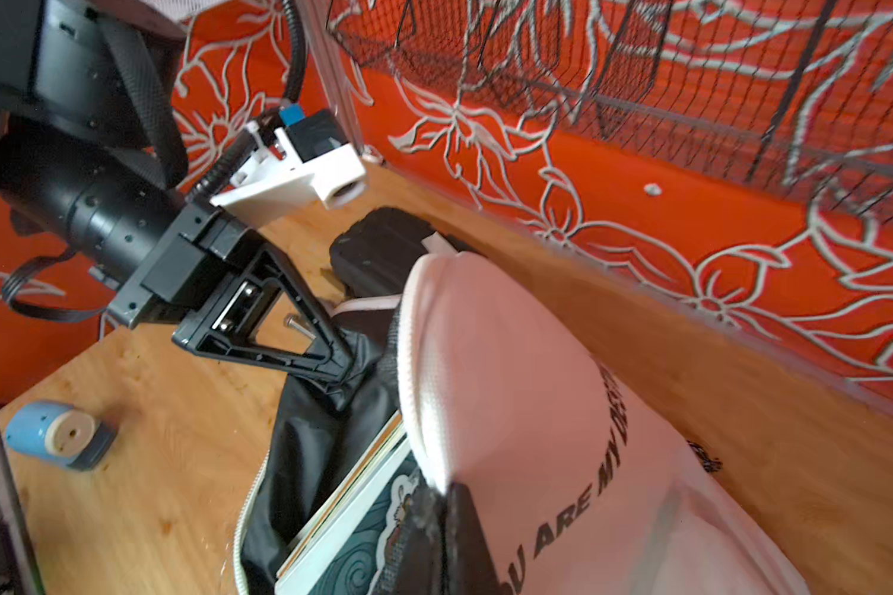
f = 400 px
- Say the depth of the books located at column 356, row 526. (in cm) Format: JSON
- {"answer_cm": 19.1}
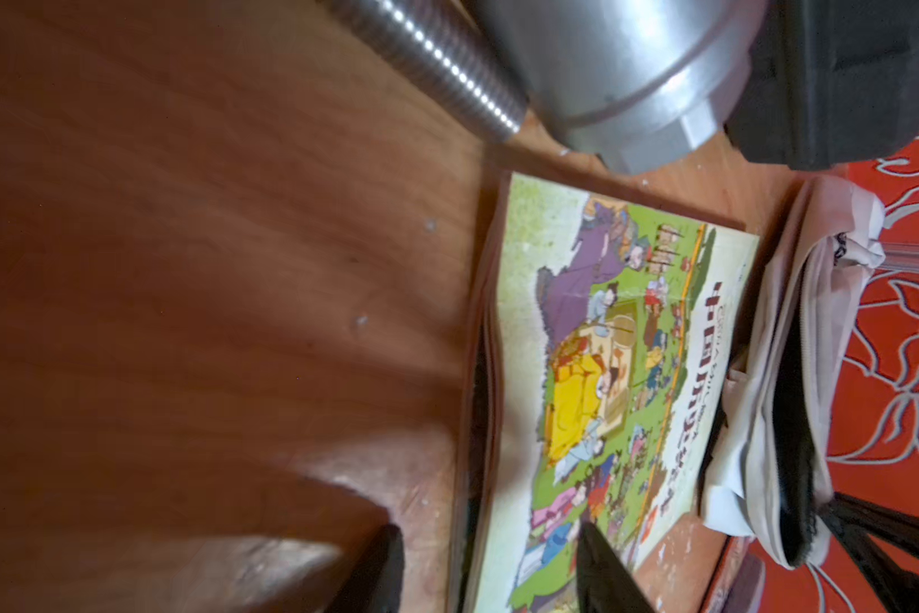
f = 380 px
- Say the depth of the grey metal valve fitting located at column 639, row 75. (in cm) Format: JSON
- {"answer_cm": 6.7}
